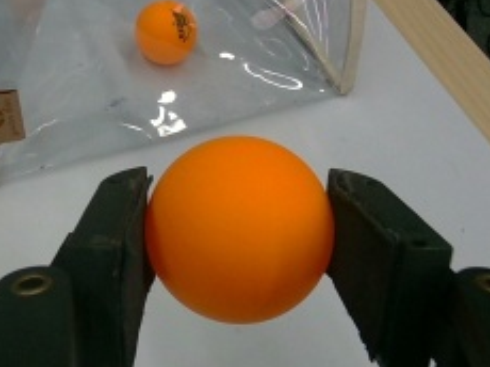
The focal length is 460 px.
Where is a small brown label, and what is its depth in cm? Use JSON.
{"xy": [1, 109], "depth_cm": 22.1}
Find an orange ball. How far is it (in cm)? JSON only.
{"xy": [167, 24], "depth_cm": 28.6}
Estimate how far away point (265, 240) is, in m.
0.07
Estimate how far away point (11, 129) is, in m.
0.23
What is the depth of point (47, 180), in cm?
25.6
